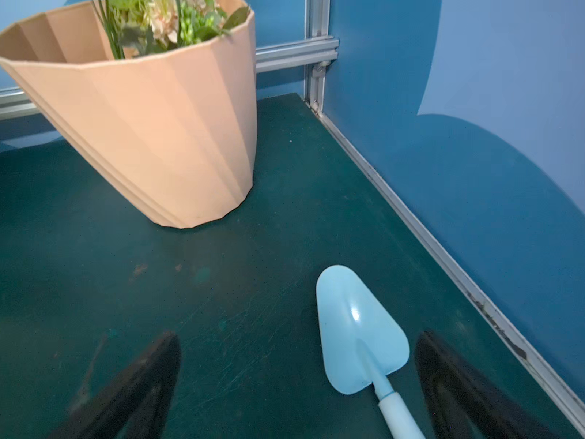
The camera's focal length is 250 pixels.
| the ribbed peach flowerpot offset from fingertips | 10.3 cm left; 6.2 cm up; 12.9 cm forward |
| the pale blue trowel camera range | 21.2 cm |
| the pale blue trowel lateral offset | 6.1 cm right |
